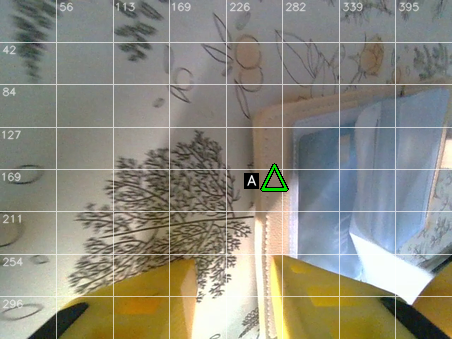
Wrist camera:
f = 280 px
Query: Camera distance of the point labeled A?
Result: approximately 3.8 inches
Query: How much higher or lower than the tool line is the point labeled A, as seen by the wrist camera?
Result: up 1.1 inches
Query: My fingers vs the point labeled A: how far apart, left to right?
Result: right 0.6 inches
